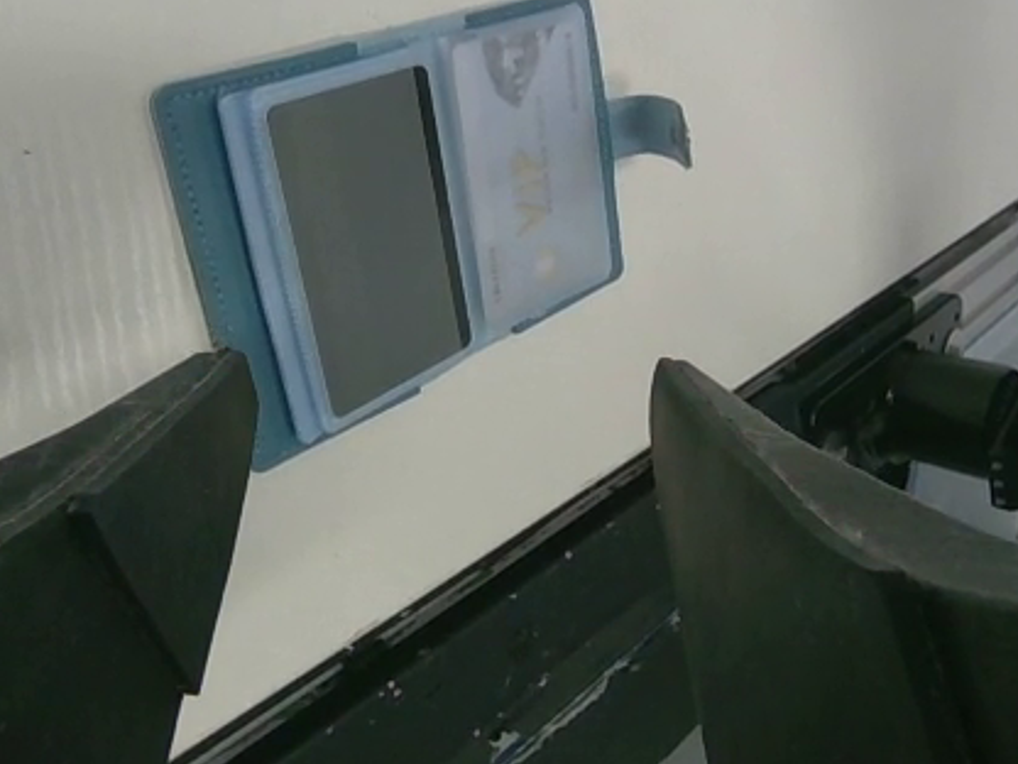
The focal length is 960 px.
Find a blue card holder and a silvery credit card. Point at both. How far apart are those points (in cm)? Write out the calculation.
Blue card holder: at (524, 131), depth ≈ 29.8 cm
Silvery credit card: at (520, 72), depth ≈ 29.4 cm
Offset in the image plane ≈ 1.8 cm
Depth offset = 29.8 - 29.4 = 0.4 cm
Distance = √(offset in the image plane² + depth offset²) = √(1.8² + 0.4²) = 1.8 cm
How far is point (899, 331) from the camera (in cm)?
54.0
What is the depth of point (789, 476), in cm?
9.3
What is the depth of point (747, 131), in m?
0.41
